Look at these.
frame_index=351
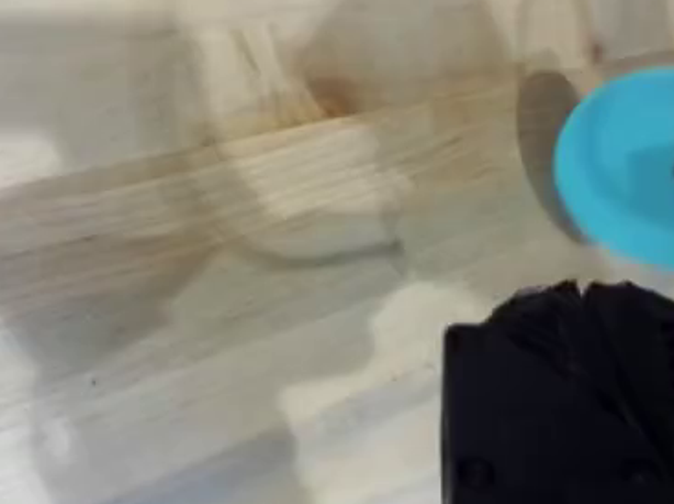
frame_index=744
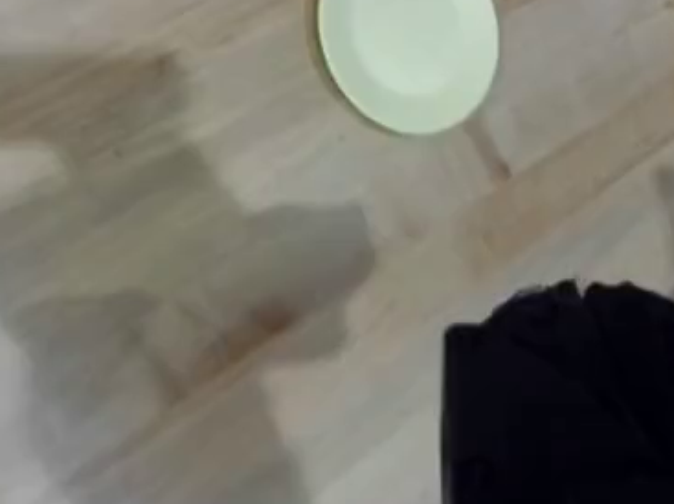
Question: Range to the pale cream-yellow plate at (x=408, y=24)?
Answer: 37.6 centimeters

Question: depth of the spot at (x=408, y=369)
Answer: 39.6 centimeters

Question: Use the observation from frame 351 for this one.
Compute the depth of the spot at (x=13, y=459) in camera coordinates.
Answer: 28.7 centimeters

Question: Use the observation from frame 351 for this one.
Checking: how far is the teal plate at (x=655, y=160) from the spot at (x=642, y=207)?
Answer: 2.5 centimeters

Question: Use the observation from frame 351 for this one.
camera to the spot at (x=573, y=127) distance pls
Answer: 31.2 centimeters

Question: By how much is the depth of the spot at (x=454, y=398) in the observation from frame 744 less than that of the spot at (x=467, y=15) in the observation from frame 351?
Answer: 19.2 centimeters

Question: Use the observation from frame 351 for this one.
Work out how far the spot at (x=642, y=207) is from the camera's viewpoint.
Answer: 31.1 centimeters

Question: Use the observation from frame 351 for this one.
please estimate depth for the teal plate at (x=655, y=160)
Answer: 30.0 centimeters

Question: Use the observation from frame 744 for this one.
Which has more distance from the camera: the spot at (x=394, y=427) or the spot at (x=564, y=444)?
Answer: the spot at (x=394, y=427)

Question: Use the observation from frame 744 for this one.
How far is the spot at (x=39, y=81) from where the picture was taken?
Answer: 31.6 centimeters

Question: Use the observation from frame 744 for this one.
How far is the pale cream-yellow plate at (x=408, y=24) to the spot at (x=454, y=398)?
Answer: 28.4 centimeters

